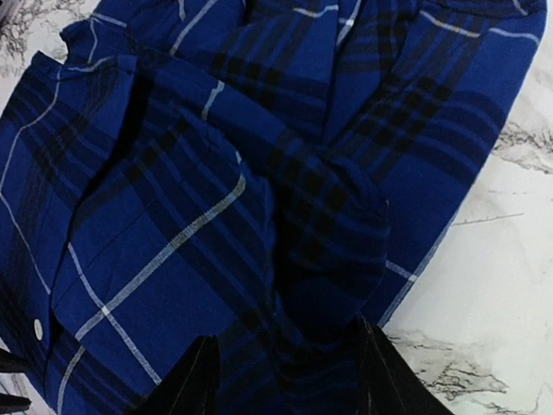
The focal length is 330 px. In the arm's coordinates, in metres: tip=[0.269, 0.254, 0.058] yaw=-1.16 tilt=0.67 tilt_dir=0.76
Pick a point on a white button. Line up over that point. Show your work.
White button: at (39, 330)
Spot straight below the gripper: (291, 334)
Gap right in the picture ≈ -0.146 m
Gap up in the picture ≈ -0.022 m
Picture right, in the arm's axes = (cos(yaw), sin(yaw)) = (cos(-1.16), sin(-1.16)) = (0.399, -0.917)
Picture up, in the arm's axes = (-sin(yaw), cos(yaw)) = (0.917, 0.399)
Move = gap right × picture right + gap up × picture up = -0.146 × (0.399, -0.917) + (-0.022) × (0.917, 0.399) = (-0.078, 0.125) m
New position = tip + move = (0.269, 0.254) + (-0.078, 0.125) = (0.191, 0.379) m
Distance to move = √((-0.078)² + 0.125²) = 0.147 m
Lined up before the move (within 0.02 m)? 0.147 ≥ 0.02, so no
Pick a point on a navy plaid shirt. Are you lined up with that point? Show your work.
Navy plaid shirt: at (252, 150)
Spot straight below the gripper: (291, 334)
Gap right in the picture ≈ -0.013 m
Gap up in the picture ≈ 0.069 m
Picture right, in the arm's axes = (cos(yaw), sin(yaw)) = (cos(-1.16), sin(-1.16)) = (0.399, -0.917)
Picture up, in the arm's axes = (-sin(yaw), cos(yaw)) = (0.917, 0.399)
Move = gap right × picture right + gap up × picture up = -0.013 × (0.399, -0.917) + 0.069 × (0.917, 0.399) = (0.058, 0.039) m
New position = tip + move = (0.269, 0.254) + (0.058, 0.039) = (0.327, 0.293) m
Distance to move = √(0.058² + 0.039²) = 0.070 m
Lined up (within 0.02 m)? 0.070 ≥ 0.02, so no
